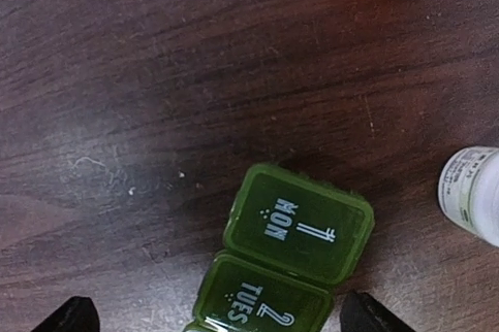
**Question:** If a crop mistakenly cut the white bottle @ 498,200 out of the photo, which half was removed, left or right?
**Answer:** Right.

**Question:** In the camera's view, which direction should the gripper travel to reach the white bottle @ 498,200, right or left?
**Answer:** Right.

